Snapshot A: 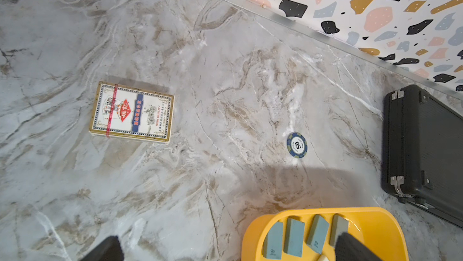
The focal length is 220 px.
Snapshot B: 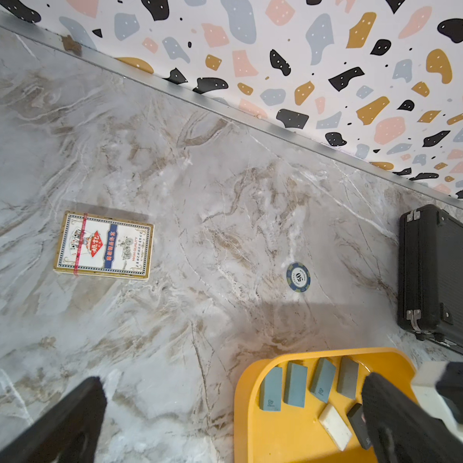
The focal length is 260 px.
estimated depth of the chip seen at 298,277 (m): 0.37
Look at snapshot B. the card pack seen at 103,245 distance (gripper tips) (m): 0.22
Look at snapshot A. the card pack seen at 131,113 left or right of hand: left
